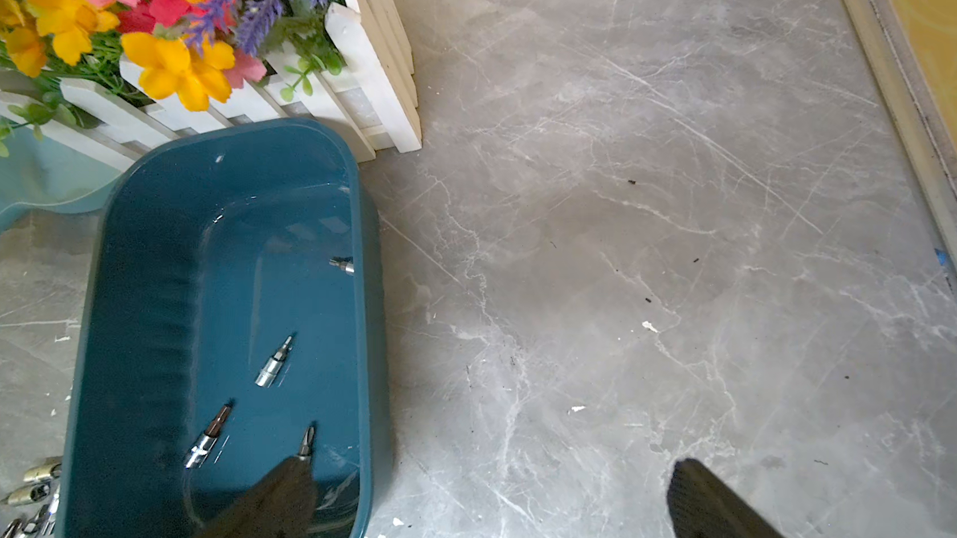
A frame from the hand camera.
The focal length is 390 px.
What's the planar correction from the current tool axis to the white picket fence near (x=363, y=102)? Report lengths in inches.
3.2in to the left; 2.4in up.

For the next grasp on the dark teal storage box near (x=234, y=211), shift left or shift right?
Left.

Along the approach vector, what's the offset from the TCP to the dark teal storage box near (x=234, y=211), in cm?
21.6cm.

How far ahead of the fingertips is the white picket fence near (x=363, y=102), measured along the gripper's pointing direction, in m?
0.205m.

